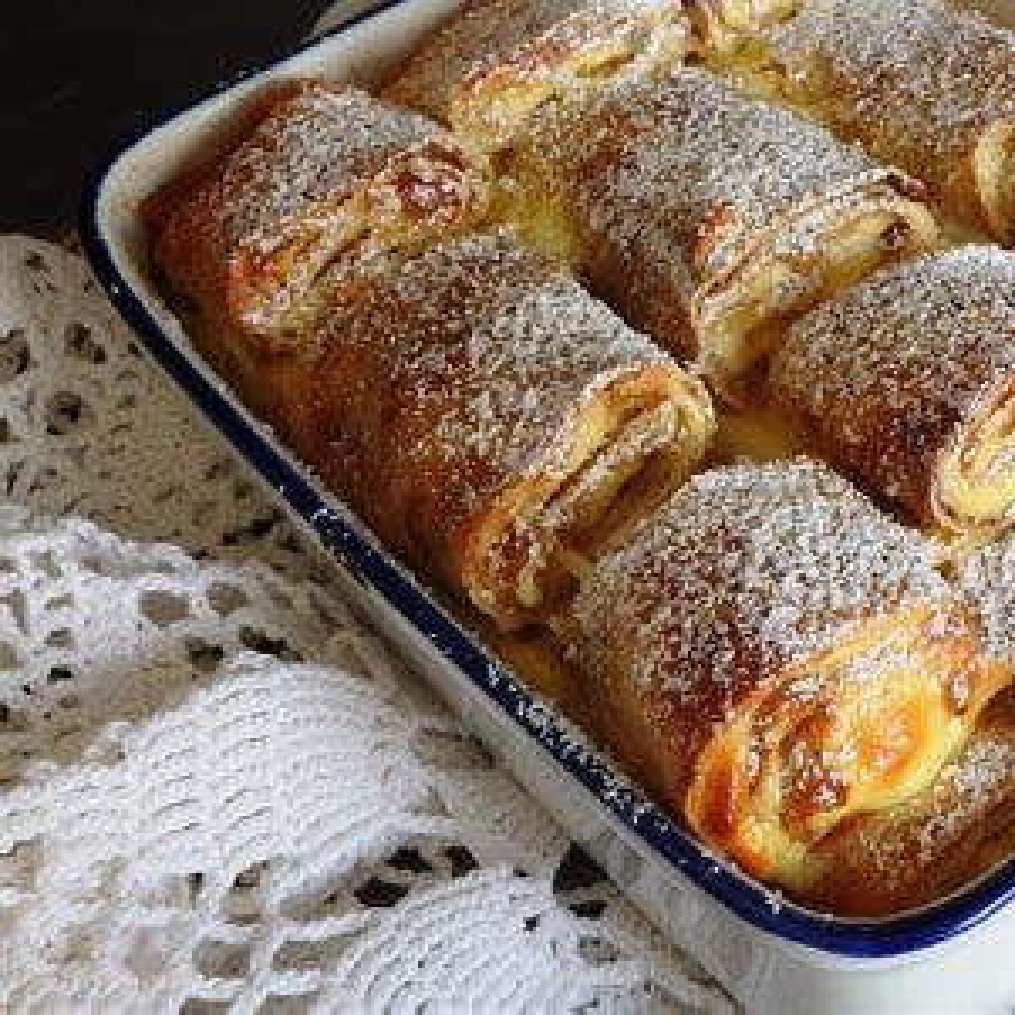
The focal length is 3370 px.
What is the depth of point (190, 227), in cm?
72.2
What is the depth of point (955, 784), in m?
0.616
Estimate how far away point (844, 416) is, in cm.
66.6
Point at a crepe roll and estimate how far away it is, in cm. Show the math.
Position in the image: (780, 662)
Edges: (632, 537), (925, 787)
Size in the image = sqrt((925 - 632)**2 + (787 - 537)**2) = 385 px
True size ~ 7.0 cm
Distance = focal length * true size / size in the image = 3370 * 7.0 / 385 = 61.3 cm
